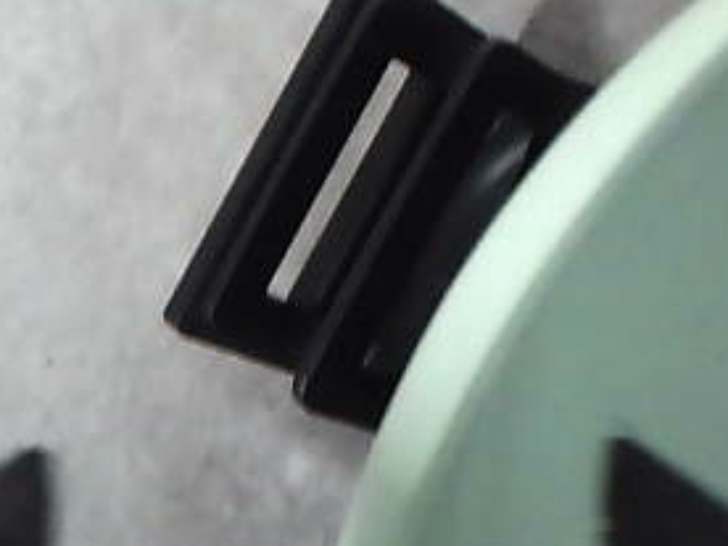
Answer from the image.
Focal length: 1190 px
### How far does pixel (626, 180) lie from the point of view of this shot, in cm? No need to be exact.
12 centimetres.

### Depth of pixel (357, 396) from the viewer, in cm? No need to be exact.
32 centimetres.

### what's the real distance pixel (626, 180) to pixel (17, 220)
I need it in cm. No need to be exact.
46 centimetres.

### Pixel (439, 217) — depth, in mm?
311 millimetres.

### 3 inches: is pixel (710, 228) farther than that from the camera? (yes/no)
Yes.

